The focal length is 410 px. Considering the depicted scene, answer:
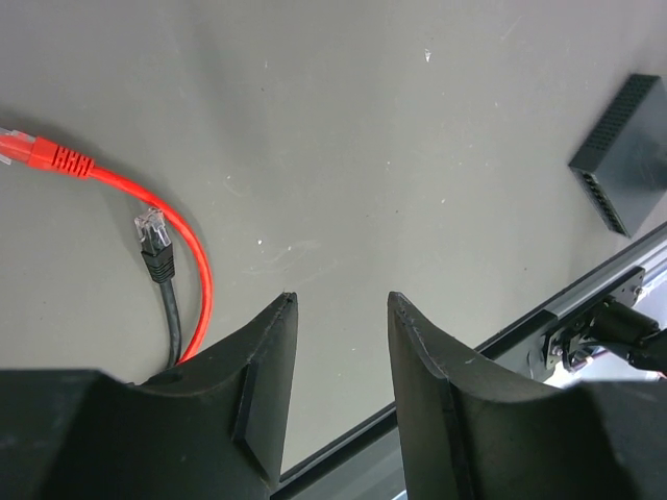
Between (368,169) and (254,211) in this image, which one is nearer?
(254,211)

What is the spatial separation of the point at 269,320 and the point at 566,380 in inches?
24.10

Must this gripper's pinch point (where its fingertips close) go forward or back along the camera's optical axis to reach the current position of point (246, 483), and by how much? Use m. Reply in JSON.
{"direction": "back", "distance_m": 0.072}

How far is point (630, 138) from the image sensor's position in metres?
0.375

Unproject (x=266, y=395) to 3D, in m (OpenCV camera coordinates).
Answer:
(-0.016, 0.033, 0.092)

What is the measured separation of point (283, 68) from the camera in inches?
8.30

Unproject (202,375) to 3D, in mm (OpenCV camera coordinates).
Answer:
(-25, 23, 75)

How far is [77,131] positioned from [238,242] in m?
0.097

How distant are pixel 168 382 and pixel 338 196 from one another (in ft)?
0.668

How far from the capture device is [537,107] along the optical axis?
325mm

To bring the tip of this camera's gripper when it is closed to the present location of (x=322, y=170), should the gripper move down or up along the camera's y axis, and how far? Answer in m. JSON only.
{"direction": "up", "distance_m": 0.068}

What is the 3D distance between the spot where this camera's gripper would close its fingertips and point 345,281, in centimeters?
14.9

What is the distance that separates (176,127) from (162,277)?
0.076m

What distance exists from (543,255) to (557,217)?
0.044 metres

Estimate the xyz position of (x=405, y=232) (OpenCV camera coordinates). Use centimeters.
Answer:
(5.1, -1.4, 30.9)

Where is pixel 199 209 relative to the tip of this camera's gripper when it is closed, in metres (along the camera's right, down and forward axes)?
(-0.076, -0.041, 0.071)

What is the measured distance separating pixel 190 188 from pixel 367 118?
11.3 cm

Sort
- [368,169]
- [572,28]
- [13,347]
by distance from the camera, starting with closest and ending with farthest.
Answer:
[13,347] → [368,169] → [572,28]

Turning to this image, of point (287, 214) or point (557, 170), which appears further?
point (557, 170)

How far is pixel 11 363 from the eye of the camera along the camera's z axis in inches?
8.04

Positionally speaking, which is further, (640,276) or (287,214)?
(640,276)

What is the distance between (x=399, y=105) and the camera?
0.844ft

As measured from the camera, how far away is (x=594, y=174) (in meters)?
0.374

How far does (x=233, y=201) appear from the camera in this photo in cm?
22.9

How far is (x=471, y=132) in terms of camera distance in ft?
0.984

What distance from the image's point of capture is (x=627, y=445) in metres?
0.030

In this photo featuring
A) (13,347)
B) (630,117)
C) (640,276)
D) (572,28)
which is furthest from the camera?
(640,276)
